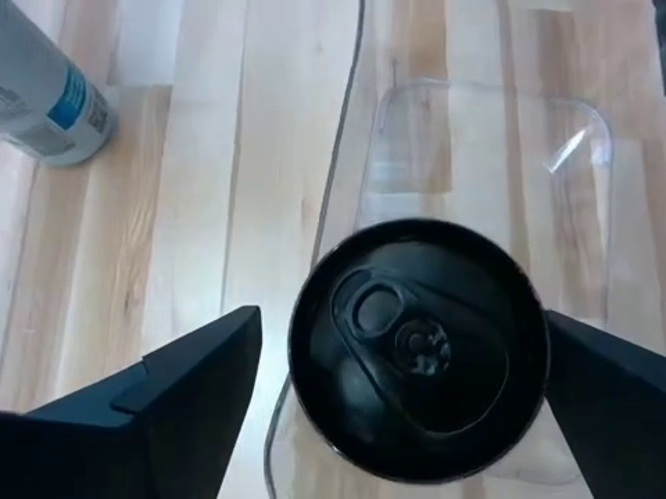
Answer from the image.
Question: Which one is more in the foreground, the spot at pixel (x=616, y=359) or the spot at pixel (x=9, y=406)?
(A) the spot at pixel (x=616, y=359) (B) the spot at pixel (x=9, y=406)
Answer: (A) the spot at pixel (x=616, y=359)

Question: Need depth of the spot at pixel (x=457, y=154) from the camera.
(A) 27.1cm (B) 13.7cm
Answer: (A) 27.1cm

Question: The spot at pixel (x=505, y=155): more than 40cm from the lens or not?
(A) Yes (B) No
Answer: (B) No

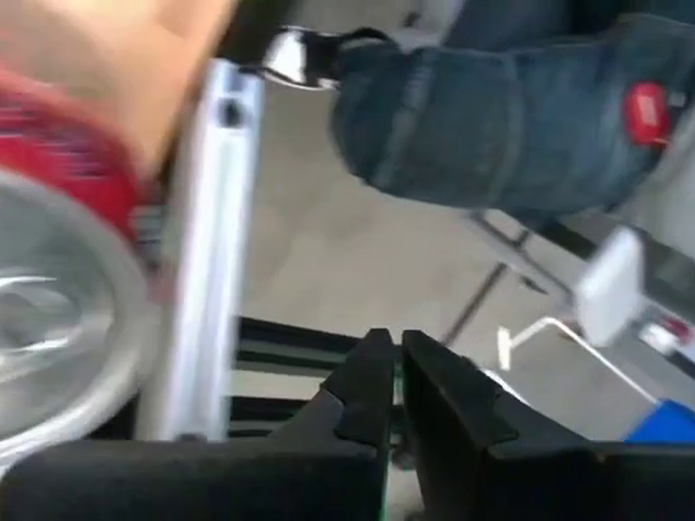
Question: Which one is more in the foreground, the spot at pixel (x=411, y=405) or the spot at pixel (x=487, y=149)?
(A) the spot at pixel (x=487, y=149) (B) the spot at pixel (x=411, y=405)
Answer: (B) the spot at pixel (x=411, y=405)

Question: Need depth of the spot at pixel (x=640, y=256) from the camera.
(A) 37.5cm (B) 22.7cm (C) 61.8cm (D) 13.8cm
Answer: (C) 61.8cm

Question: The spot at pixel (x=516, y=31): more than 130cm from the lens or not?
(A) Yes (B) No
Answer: (B) No

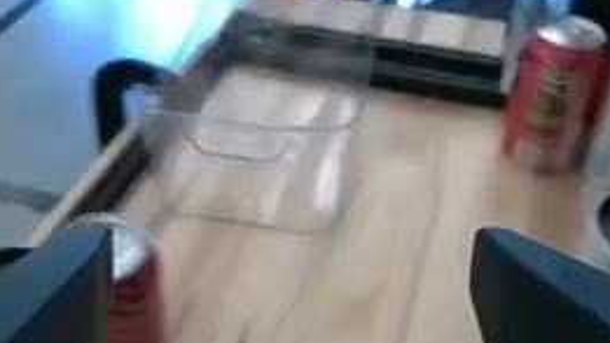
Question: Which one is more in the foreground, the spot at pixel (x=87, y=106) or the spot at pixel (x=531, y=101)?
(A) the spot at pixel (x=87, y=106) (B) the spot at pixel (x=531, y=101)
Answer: (B) the spot at pixel (x=531, y=101)

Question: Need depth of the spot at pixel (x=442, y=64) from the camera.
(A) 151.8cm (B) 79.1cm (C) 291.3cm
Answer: (B) 79.1cm

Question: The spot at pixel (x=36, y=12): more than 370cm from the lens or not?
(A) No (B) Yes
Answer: (A) No

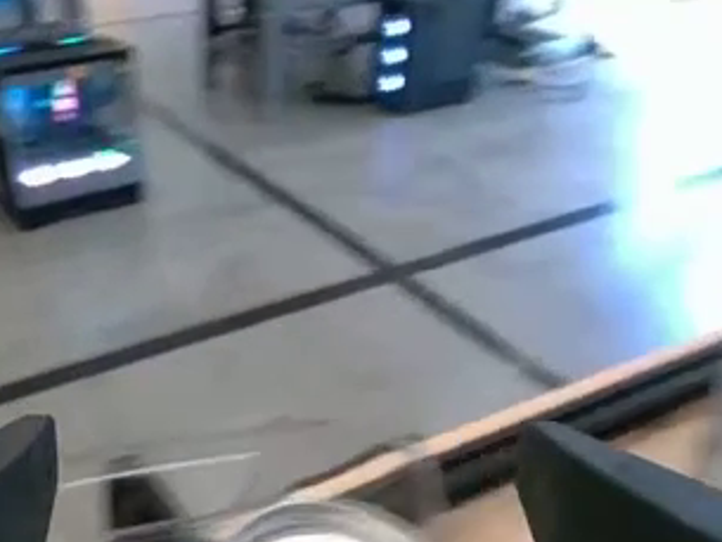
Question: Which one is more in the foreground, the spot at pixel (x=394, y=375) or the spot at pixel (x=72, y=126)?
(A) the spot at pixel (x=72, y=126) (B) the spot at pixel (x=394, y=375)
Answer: (B) the spot at pixel (x=394, y=375)

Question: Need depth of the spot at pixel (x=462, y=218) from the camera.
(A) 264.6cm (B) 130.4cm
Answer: (A) 264.6cm

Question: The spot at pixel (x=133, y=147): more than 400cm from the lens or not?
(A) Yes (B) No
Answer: (B) No

